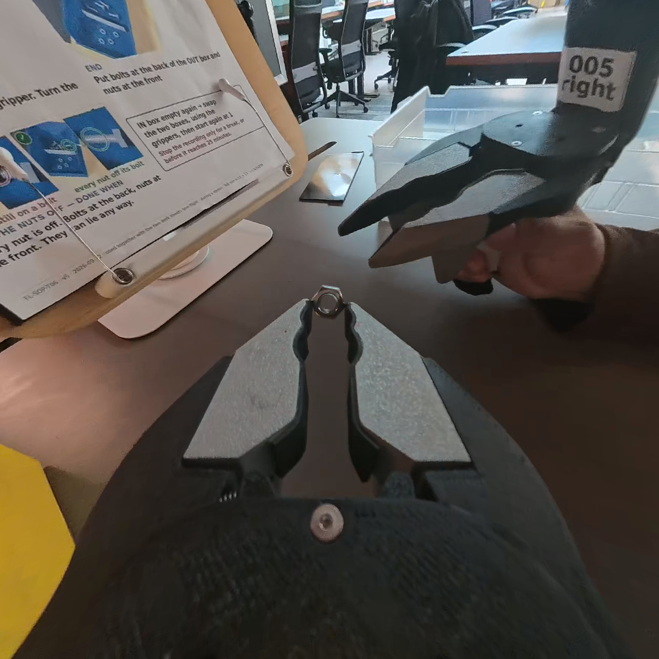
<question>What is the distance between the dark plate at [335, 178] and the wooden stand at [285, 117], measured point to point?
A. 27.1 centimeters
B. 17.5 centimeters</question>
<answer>B.</answer>
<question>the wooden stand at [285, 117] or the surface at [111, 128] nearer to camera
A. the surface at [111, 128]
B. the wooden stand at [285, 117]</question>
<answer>A.</answer>
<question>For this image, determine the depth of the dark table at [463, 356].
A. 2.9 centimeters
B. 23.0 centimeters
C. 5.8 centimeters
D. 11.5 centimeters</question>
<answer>B.</answer>
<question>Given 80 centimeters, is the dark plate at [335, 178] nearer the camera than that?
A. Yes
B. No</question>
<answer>A.</answer>
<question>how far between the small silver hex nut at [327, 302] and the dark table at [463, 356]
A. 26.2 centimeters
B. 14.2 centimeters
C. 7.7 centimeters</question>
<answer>B.</answer>
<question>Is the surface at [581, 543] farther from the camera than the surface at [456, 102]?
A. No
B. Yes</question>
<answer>A.</answer>
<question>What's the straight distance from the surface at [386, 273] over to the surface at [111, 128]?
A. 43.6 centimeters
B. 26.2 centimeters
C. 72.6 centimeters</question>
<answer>B.</answer>
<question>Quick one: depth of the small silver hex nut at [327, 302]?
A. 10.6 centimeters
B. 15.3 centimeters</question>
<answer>B.</answer>
